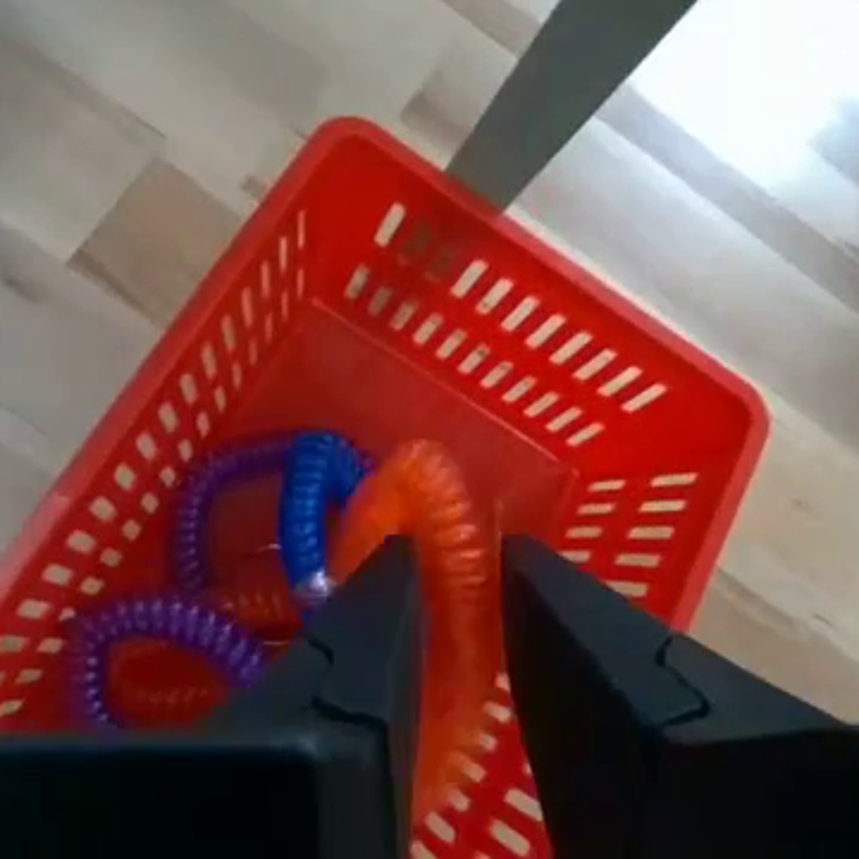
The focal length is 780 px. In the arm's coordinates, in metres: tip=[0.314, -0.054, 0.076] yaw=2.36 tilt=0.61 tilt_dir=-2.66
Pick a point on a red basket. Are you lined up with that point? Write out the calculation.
Red basket: at (623, 392)
Spot straight below the gripper: (367, 577)
Offset right in the image ≈ 0.054 m
Offset up in the image ≈ 0.042 m
Image right, in the arm's axes = (cos(yaw), sin(yaw)) = (cos(2.36), sin(2.36)) = (-0.710, 0.704)
Image up, in the arm's axes = (-sin(yaw), cos(yaw)) = (-0.704, -0.710)
Move = offset right · image right + offset up · image up = 0.054 · (-0.710, 0.704) + 0.042 · (-0.704, -0.710) = (-0.068, 0.008) m
Goal = tip + move = (0.314, -0.054) + (-0.068, 0.008) = (0.246, -0.046) m
Length of the move = √((-0.068)² + 0.008²) = 0.068 m
Lined up (within 0.02 m)? 0.068 ≥ 0.02, so no
